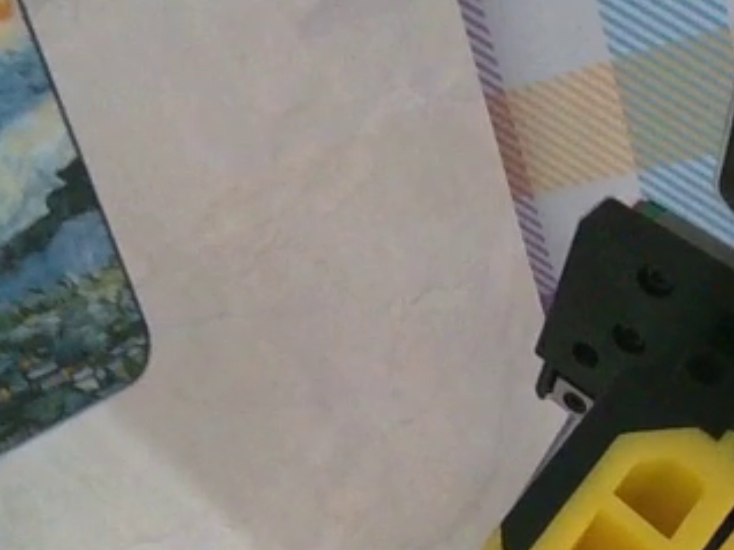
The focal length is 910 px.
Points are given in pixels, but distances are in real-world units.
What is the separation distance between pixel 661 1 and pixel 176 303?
18.23 inches

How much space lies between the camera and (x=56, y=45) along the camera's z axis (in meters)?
0.357

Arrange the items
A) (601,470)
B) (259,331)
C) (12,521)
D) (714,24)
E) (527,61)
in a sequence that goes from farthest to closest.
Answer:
(527,61)
(714,24)
(259,331)
(12,521)
(601,470)

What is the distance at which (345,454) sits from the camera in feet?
1.537

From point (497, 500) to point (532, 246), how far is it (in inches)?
9.86

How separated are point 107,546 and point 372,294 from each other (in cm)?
22.6

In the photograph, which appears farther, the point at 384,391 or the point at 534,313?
the point at 534,313

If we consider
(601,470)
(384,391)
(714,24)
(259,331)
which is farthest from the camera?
(714,24)

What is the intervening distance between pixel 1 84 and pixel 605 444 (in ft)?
0.598

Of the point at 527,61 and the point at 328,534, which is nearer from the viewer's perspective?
the point at 328,534

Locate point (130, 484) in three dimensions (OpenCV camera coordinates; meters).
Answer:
(-0.092, 0.082, 0.348)

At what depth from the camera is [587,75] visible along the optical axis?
718 mm

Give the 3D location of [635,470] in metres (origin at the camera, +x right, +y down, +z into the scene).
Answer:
(0.041, 0.030, 0.135)

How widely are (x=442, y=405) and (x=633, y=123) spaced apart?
296 millimetres

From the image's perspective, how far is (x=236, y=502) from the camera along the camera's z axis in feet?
1.296

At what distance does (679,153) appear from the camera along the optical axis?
704 mm

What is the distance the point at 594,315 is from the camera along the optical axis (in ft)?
0.556

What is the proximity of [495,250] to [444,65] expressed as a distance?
5.22 inches

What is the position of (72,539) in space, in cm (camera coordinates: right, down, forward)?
(-10.6, 9.6, 32.1)

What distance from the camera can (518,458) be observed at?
0.644 meters

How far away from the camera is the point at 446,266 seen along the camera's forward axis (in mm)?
593

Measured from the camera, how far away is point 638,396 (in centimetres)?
14.0

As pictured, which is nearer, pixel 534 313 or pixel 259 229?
pixel 259 229
